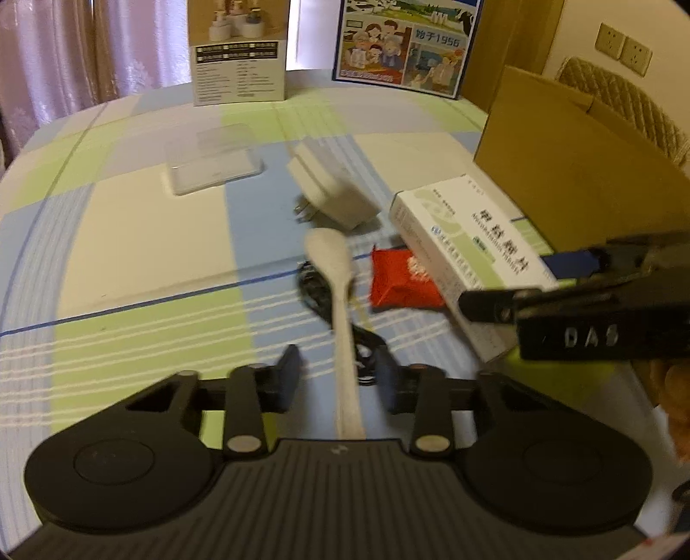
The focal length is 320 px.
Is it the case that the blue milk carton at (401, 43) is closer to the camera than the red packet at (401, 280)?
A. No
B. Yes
A.
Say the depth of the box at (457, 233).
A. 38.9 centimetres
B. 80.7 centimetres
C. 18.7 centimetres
C.
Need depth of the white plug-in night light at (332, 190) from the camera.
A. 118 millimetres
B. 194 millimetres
B.
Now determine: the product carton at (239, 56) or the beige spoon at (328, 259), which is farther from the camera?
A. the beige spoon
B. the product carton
B.
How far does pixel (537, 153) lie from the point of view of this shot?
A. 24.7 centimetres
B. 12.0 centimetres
A.
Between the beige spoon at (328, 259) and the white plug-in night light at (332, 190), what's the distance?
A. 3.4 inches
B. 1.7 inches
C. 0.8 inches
B.
